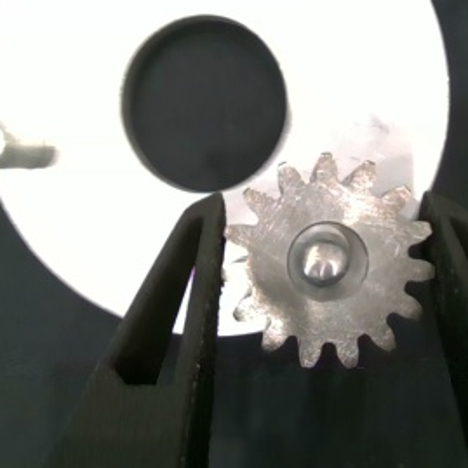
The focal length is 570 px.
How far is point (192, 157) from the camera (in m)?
0.172
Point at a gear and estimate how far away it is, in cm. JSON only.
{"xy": [333, 268], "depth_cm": 10.7}
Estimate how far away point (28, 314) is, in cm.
18.6
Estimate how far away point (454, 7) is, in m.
0.159
